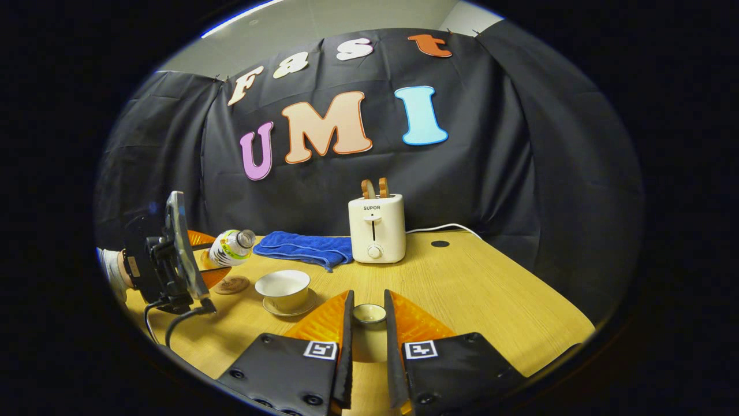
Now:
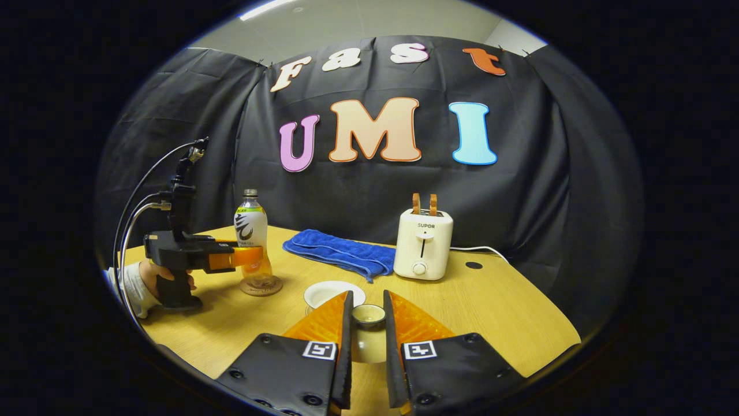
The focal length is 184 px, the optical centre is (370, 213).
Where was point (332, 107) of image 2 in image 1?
[283, 112]
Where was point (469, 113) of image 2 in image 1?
[414, 97]
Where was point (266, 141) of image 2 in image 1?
[229, 154]
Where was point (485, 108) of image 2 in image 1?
[430, 90]
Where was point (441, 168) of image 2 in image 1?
[394, 153]
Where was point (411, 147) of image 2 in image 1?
[361, 137]
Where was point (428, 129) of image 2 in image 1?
[376, 118]
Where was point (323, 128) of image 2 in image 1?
[278, 133]
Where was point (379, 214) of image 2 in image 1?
[340, 207]
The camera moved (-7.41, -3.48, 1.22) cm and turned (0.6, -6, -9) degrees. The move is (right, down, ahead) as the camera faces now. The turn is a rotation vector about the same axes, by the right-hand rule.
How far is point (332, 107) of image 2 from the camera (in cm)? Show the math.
Match in image 1: (283, 112)
Lens distortion: too large to triangulate
Depth ~ 72.5 cm
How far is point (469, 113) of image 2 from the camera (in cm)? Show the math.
Match in image 1: (414, 97)
Lens distortion: too large to triangulate
Depth ~ 55.2 cm
